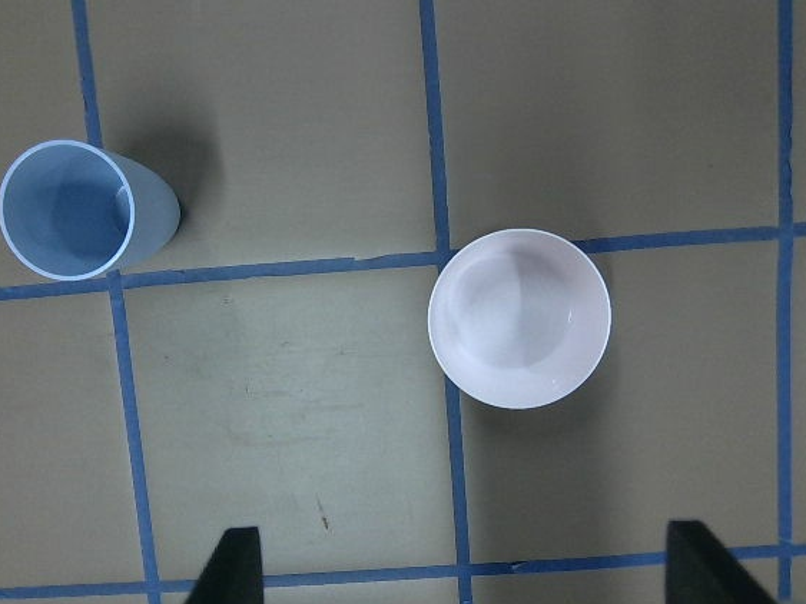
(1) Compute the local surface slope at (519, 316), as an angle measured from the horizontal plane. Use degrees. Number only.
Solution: 2
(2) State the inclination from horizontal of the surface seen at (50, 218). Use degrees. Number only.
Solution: 84
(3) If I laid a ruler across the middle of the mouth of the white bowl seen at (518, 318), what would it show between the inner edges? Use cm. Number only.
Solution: 11.3
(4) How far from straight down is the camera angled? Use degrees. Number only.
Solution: 8
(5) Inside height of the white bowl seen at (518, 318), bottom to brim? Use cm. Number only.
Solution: 4.0
